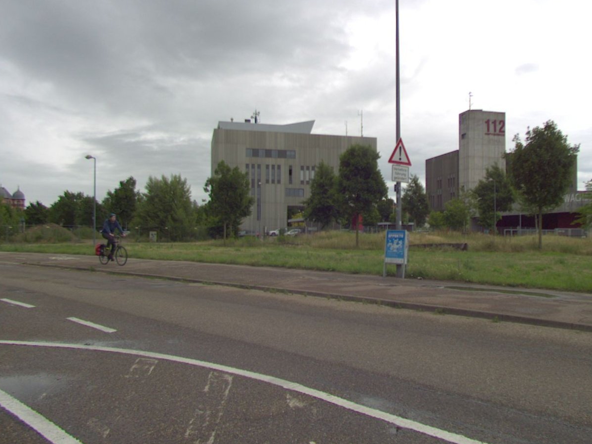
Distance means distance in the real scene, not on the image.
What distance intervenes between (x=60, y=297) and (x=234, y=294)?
3827 mm

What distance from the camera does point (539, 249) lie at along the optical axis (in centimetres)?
2462

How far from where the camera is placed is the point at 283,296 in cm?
1040

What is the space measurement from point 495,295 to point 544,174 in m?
17.0

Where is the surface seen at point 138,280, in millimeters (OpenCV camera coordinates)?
(-4683, 1706, 14988)

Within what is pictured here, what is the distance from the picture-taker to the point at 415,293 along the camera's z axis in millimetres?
9960

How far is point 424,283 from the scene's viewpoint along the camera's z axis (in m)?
11.9

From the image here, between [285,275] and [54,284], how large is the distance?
21.2 ft

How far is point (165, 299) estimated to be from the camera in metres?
10.4

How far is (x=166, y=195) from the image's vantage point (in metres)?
65.5

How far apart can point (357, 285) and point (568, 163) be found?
18191 mm

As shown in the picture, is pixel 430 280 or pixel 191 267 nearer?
pixel 430 280

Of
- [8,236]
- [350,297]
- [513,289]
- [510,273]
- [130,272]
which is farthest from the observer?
[8,236]

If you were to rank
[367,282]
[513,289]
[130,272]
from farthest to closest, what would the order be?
[130,272]
[367,282]
[513,289]

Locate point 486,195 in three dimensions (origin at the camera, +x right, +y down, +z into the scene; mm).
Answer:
(22988, -3074, 58165)

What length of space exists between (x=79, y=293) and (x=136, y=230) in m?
55.6

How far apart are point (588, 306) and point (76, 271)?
54.2ft

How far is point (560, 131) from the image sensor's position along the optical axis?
24425mm

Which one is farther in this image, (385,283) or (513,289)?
(385,283)

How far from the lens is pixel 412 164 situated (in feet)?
43.7

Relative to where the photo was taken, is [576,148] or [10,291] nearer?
[10,291]

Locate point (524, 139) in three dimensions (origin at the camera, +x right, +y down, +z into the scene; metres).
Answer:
(12.14, -4.26, 25.43)

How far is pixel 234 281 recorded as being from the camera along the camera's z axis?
13.2 metres
